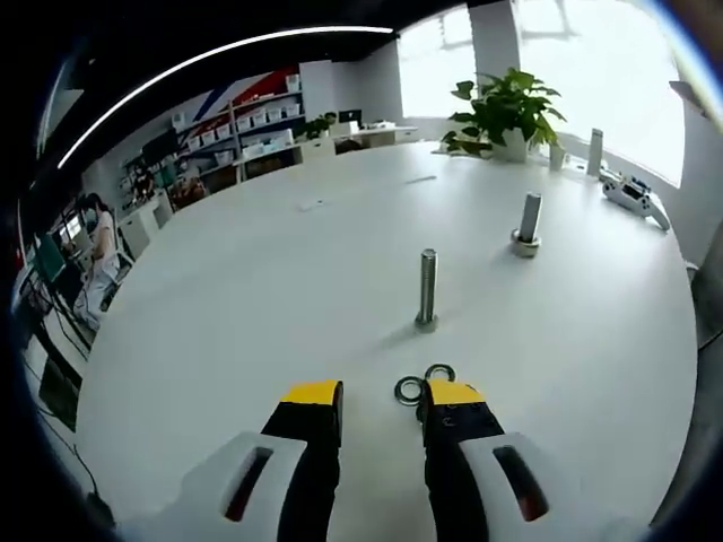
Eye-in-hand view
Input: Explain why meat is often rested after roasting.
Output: Resting lets the juices settle back through the meat, so less runs out when it is carved.
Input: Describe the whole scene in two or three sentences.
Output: A wide-angle view shows a white table in a bright room, with two bolts standing on their heads and some metal rings near the gripper's fingers. A leafy potted plant and a white game controller sit toward the far right, near large windows. Shelves with containers line the background, and a person is seated on the left.
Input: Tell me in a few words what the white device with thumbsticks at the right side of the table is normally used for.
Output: Playing video games.
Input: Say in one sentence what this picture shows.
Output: A two-fingered gripper with yellow tips is held over a white table with upright bolts and metal rings on it.
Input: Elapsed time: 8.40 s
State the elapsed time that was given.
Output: The elapsed time given is 8.40 s.
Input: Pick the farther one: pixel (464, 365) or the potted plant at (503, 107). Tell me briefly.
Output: the potted plant at (503, 107)
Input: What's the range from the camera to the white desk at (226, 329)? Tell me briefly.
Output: 17.5 centimetres from the camera.
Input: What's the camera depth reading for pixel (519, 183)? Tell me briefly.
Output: That's 44.0 centimetres.
